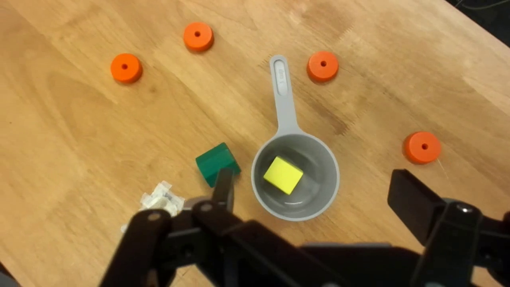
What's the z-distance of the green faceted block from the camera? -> 30.8 centimeters
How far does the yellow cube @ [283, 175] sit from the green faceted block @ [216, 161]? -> 7.2 centimeters
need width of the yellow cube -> 3.4 centimeters
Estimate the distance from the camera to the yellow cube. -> 30.8 centimeters
